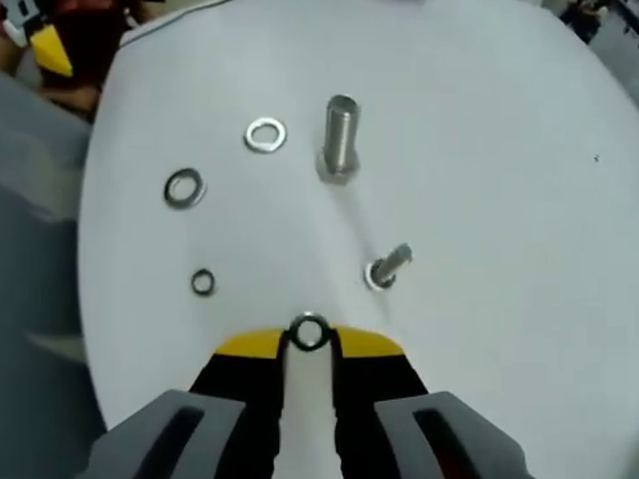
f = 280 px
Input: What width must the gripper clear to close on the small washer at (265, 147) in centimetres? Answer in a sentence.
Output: I'd put it at 3.5 centimetres.
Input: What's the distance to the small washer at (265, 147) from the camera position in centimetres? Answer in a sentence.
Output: The camera is 22.2 centimetres from the small washer at (265, 147).
